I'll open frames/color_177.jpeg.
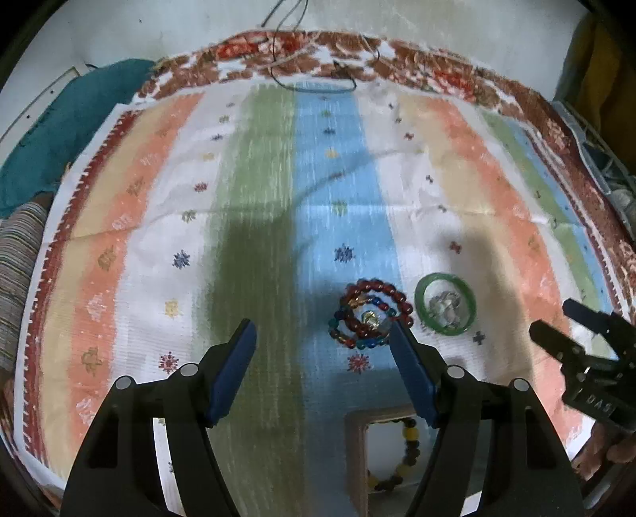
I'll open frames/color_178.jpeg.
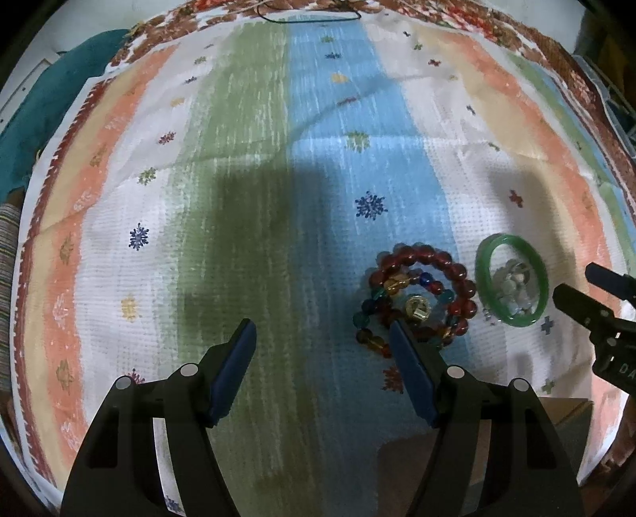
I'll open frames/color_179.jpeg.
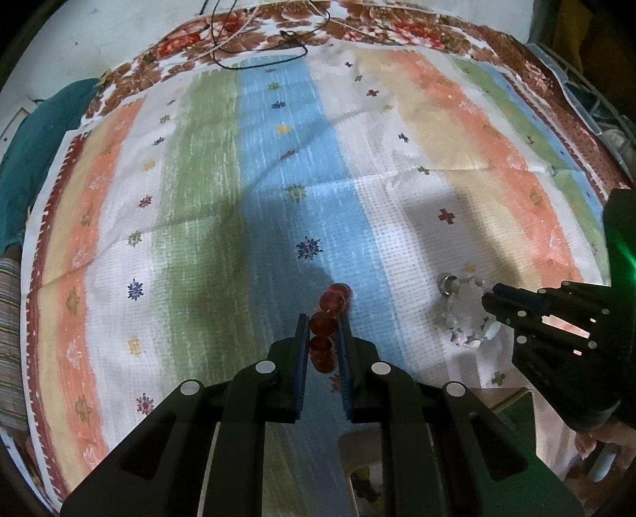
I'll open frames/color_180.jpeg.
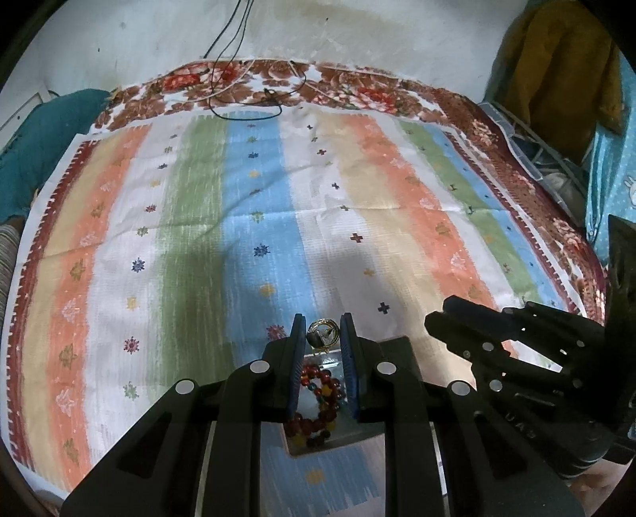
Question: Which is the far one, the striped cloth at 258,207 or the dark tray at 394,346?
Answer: striped cloth

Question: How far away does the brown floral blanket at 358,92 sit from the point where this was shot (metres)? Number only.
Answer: 0.687

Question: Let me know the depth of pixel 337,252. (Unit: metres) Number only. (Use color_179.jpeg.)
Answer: 0.212

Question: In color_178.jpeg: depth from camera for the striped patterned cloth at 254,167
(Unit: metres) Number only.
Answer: 0.175

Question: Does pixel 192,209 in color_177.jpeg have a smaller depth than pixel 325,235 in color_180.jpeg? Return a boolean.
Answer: True

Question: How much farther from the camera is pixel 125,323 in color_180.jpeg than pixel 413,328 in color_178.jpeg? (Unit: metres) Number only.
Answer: 0.085

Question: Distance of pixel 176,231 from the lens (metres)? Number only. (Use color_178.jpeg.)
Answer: 0.158

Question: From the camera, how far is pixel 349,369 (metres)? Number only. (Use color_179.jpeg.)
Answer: 0.081

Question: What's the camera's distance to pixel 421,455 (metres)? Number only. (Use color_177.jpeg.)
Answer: 0.167

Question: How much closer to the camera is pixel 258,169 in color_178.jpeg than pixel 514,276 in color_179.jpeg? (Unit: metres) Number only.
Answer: 0.027

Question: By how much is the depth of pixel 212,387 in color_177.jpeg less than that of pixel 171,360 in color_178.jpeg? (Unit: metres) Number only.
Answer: 0.062

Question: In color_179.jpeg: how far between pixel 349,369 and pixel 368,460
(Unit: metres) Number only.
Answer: 0.140

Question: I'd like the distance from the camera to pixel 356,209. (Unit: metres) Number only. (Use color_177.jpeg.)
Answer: 0.290

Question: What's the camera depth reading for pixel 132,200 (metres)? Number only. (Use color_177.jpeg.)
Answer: 0.280

